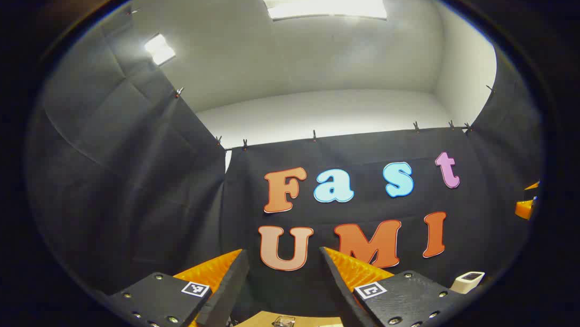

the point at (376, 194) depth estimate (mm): 563
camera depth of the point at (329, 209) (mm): 575
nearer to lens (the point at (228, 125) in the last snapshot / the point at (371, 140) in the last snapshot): point at (371, 140) in the last snapshot
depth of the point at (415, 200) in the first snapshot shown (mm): 498
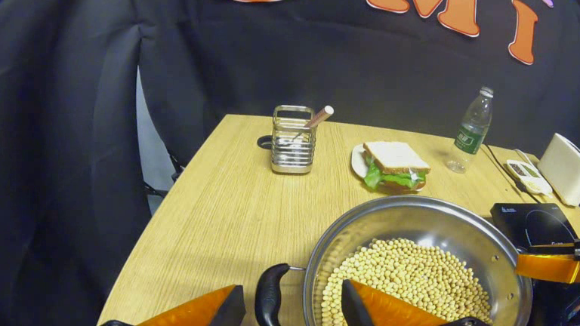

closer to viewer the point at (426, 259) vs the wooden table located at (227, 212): point at (426, 259)
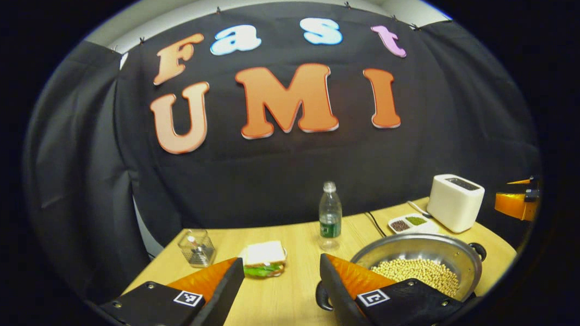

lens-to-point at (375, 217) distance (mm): 540
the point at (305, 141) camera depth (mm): 656
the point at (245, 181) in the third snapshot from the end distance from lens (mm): 695
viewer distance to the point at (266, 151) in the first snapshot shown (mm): 779
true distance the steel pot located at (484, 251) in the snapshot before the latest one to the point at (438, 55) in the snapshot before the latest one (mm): 621
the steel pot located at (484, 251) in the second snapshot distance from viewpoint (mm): 219
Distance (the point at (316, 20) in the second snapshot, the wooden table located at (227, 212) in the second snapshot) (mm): 596
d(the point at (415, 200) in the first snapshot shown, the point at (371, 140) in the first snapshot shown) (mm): 357
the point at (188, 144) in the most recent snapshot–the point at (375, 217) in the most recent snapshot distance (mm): 815
